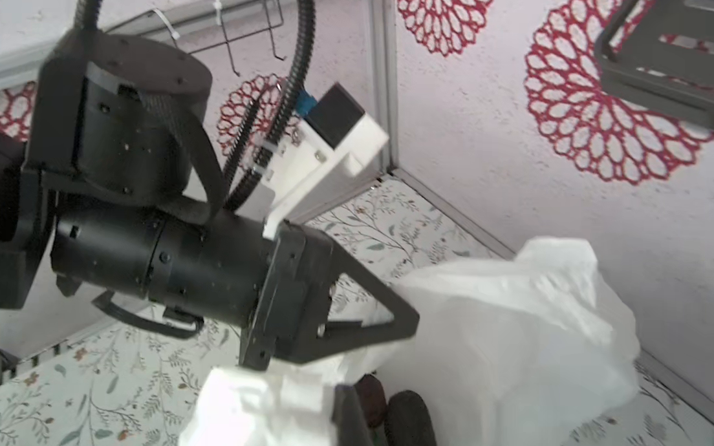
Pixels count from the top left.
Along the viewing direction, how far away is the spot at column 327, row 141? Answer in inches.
Roughly 9.3 inches

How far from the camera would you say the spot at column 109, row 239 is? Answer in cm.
Roughly 19.7 centimetres

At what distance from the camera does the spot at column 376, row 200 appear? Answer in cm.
Roughly 81.3 centimetres

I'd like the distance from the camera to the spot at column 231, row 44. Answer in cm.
Roughly 59.3 centimetres

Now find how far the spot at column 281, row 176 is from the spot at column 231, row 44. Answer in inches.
Roughly 17.1 inches

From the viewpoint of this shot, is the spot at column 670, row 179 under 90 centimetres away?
Yes

